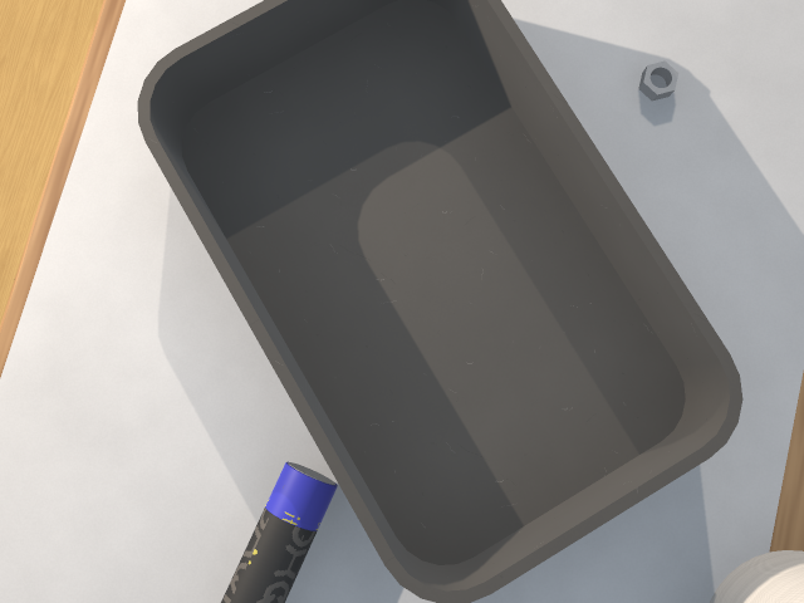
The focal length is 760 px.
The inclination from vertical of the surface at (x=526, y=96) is 0°.
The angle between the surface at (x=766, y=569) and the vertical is 0°.
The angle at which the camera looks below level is 82°.
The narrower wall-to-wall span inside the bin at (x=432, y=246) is 0.125 m.
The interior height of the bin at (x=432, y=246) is 0.039 m.
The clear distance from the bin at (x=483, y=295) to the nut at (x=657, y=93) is 0.046 m.
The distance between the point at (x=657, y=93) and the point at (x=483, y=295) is 0.108 m.
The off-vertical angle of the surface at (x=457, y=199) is 90°.
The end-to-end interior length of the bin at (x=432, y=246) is 0.204 m.
